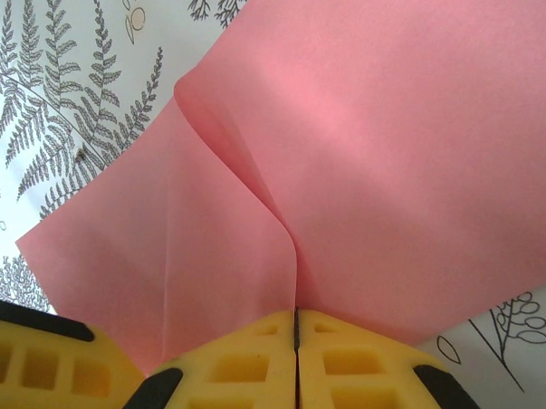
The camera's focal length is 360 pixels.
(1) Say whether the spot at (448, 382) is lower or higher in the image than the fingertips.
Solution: Lower.
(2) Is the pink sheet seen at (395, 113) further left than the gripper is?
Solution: No.
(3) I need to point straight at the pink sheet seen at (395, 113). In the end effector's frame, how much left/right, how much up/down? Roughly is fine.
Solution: Right: 2 cm; up: 5 cm.
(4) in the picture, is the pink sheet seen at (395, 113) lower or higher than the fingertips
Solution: Higher.
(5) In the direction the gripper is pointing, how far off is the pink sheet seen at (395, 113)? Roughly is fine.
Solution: 1 cm.
